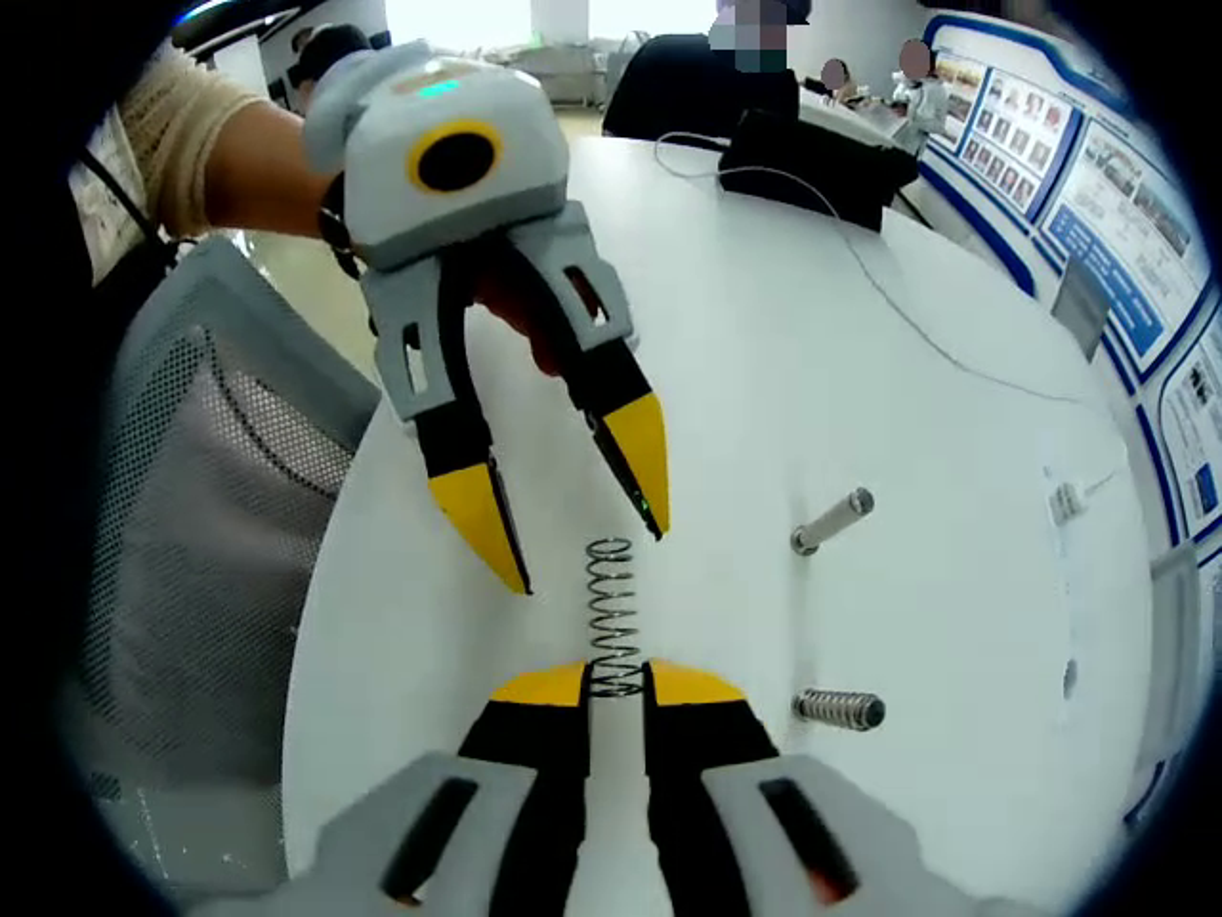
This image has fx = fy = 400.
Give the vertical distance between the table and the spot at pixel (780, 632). 0 mm
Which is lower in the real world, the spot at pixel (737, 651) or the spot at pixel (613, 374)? the spot at pixel (737, 651)
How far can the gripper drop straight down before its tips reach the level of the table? 46 mm
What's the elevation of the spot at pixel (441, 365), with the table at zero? 90 mm
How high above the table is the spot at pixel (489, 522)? 64 mm
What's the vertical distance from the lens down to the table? 185 mm
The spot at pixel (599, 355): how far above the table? 85 mm
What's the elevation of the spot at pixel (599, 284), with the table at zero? 96 mm
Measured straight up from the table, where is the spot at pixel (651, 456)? 68 mm
